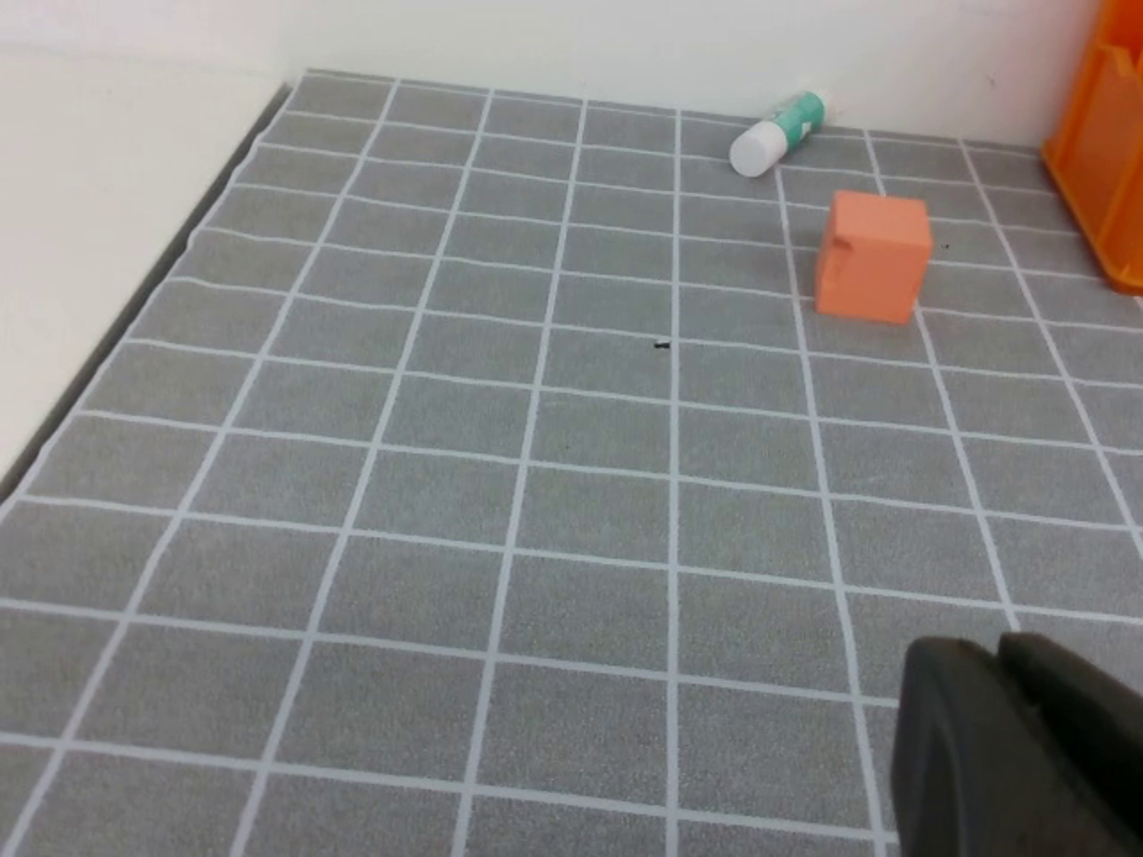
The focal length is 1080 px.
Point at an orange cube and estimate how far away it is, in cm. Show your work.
Pixel: (876, 254)
Edges: (865, 319), (883, 197)
Size in pixels = sqrt((883 - 865)**2 + (319 - 197)**2) = 123 px
Real size ~ 4.8 cm
Distance = focal length * real size / size in pixels = 1080 * 4.8 / 123 = 42.1 cm
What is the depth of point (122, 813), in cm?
24.9
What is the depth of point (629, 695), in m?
0.283
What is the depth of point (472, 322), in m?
0.408
